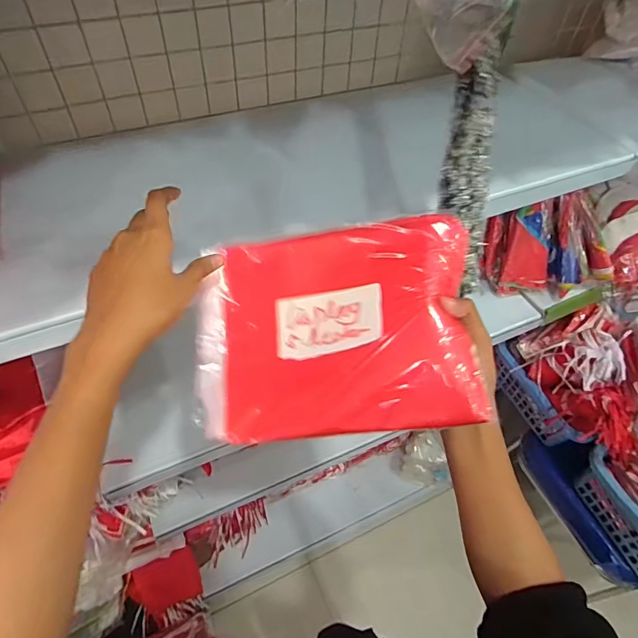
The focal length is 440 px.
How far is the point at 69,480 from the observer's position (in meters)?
0.262

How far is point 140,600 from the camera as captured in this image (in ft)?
3.588

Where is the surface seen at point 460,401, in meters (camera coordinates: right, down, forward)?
(0.110, 0.064, 0.342)

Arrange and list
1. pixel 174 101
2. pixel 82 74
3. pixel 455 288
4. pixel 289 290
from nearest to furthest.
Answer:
pixel 455 288
pixel 289 290
pixel 82 74
pixel 174 101

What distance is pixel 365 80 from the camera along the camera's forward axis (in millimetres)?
778

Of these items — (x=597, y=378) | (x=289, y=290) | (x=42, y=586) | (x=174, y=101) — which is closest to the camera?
(x=42, y=586)

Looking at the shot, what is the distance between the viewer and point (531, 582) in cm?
39.5

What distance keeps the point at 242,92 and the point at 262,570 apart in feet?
3.910

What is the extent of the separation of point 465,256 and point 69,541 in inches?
13.74

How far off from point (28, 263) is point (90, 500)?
0.314m

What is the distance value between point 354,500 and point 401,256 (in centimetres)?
112.3

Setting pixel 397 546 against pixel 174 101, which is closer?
pixel 174 101

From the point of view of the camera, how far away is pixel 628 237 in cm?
90.1

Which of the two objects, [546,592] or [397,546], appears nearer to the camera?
[546,592]

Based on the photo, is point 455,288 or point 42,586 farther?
point 455,288

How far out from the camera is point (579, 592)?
39.4 centimetres

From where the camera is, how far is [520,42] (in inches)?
35.41

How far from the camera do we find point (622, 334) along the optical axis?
1.011 meters

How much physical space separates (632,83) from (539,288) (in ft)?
1.415

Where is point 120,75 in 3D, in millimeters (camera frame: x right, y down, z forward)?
(-280, -343, 618)

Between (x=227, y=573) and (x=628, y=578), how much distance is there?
3.101 feet

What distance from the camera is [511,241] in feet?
2.877

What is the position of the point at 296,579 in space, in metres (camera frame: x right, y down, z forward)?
(-0.066, 0.744, 1.251)
